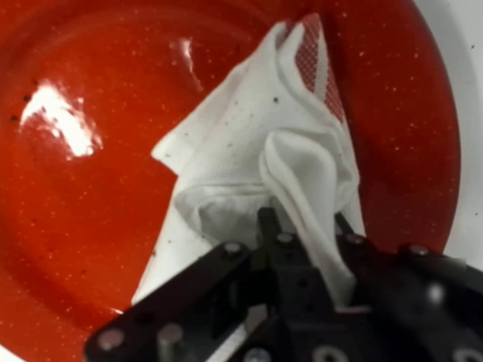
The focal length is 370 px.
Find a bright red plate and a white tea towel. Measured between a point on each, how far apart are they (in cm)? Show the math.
Bright red plate: pixel (54, 83), depth: about 16.9 cm
White tea towel: pixel (260, 146), depth: about 14.8 cm
Difference in the image plane: about 9.7 cm
Depth difference = 16.9 - 14.8 = 2.1 cm
Straight-line distance = sqrt(difference in the image plane^2 + depth difference^2) = sqrt(9.7^2 + 2.1^2) = 9.9 cm
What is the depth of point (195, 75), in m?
0.164
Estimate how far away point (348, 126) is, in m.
0.159
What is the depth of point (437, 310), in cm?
9.0
